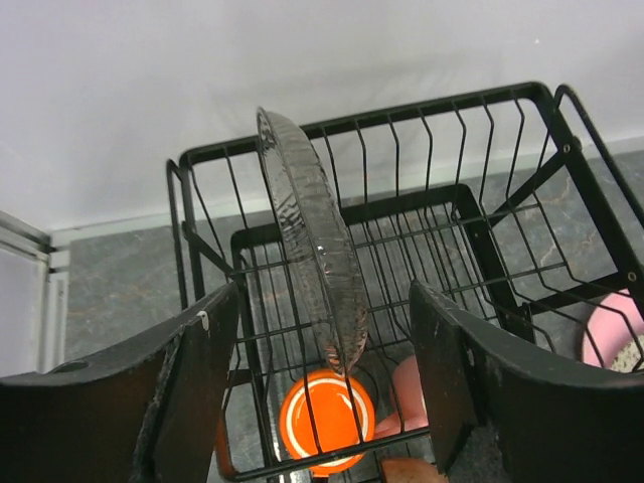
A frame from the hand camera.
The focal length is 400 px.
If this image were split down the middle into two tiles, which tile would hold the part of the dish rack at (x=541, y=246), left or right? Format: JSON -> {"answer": "right"}
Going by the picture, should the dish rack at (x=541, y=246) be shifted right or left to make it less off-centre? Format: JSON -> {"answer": "left"}
